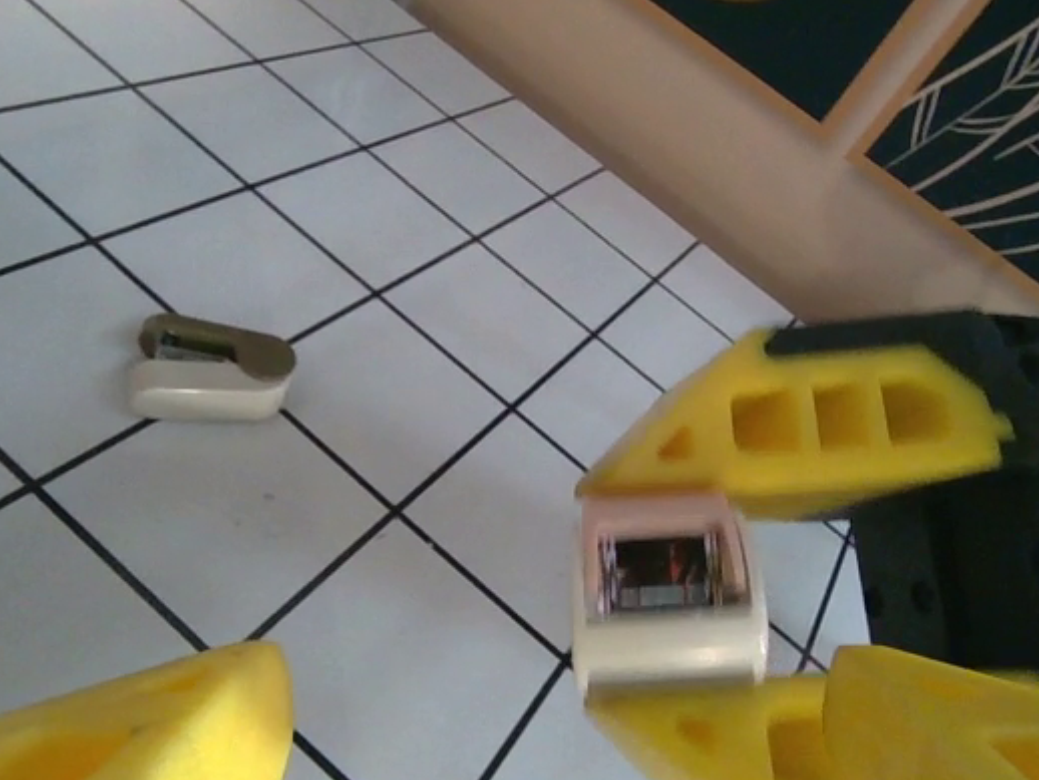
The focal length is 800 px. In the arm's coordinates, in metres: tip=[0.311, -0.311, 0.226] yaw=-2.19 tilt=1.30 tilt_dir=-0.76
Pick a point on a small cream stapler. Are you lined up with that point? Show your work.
Small cream stapler: at (670, 602)
Spot straight below the gripper: below the picture
Gap right in the picture: about 0.019 m
Gap up in the picture: about 0.017 m
Picture right, in the arm's axes = (cos(yaw), sin(yaw)) = (cos(-2.19), sin(-2.19)) = (-0.580, -0.814)
Picture up, in the arm's axes = (-sin(yaw), cos(yaw)) = (0.814, -0.580)
Move = gap right * picture right + gap up * picture up = 0.019 * (-0.580, -0.814) + 0.017 * (0.814, -0.580) = (0.003, -0.025) m
Goal = tip + move = (0.311, -0.311) + (0.003, -0.025) = (0.314, -0.336) m
Distance to move = sqrt(0.003^2 + (-0.025)^2) = 0.025 m
Lined up (within 0.02 m)? 0.025 >= 0.02, so no
